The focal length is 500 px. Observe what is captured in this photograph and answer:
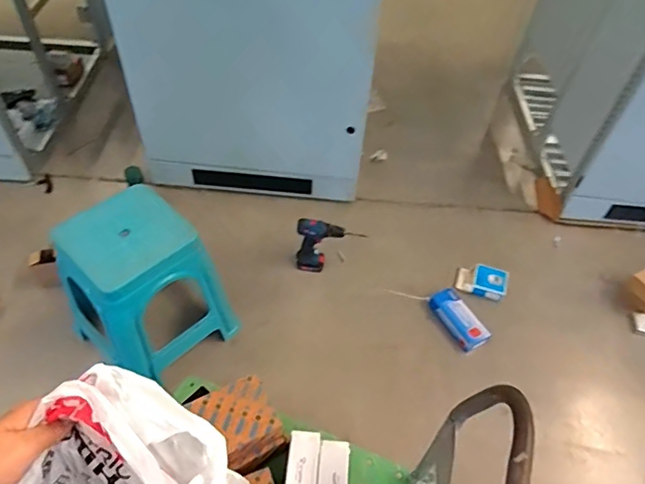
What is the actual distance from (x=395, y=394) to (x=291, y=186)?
0.820 m

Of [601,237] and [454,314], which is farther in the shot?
[601,237]

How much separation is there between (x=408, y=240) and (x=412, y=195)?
23.5cm

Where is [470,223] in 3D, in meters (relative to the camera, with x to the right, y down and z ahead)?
(0.555, -0.068, 1.875)

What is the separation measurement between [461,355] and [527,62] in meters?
1.648

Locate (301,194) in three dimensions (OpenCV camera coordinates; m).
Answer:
(-0.078, -0.176, 1.870)

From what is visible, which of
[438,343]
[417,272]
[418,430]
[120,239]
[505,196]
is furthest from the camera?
[505,196]

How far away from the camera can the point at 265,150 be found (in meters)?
1.781

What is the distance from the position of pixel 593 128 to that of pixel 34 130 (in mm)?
2146

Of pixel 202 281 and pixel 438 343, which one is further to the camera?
pixel 438 343

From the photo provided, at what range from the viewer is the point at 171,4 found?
141.8 cm

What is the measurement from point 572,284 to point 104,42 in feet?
7.220

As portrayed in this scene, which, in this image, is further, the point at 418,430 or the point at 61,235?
the point at 418,430

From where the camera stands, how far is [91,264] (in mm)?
1226

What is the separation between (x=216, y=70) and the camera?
1595mm

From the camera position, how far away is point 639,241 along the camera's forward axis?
5.948ft

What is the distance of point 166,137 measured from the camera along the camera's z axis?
5.755 ft

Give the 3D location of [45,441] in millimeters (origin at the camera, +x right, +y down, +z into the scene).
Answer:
(-240, 173, 433)

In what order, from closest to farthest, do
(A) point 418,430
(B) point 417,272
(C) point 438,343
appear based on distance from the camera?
(A) point 418,430, (C) point 438,343, (B) point 417,272

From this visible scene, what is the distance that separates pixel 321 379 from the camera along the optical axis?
150.4 cm

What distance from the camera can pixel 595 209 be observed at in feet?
6.083

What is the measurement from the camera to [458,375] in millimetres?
1485

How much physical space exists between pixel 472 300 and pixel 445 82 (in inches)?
48.64
